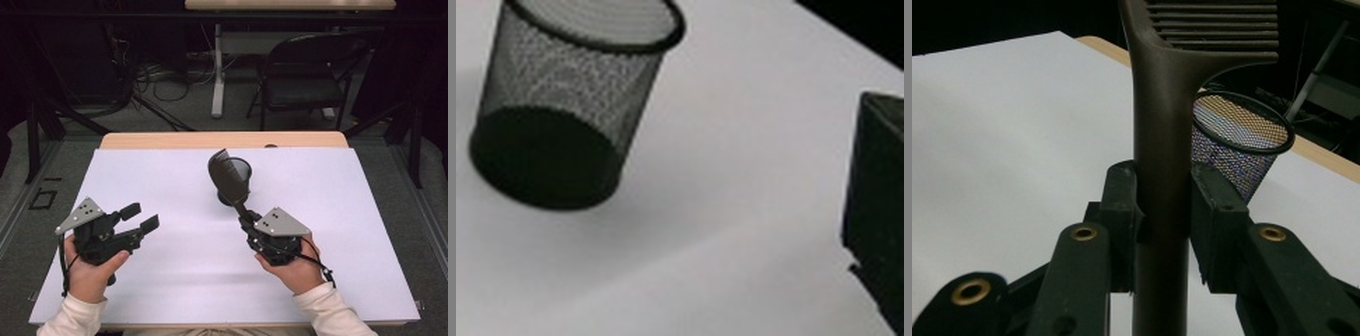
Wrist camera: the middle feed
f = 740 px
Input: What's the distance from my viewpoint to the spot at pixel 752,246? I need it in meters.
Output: 0.398 m
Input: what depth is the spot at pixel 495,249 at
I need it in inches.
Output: 13.1 in
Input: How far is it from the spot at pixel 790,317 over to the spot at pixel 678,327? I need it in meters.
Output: 0.061 m
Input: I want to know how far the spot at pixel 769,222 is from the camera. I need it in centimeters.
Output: 42.0 cm
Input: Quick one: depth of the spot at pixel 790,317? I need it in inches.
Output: 14.4 in
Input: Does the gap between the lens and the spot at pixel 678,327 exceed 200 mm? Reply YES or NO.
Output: YES
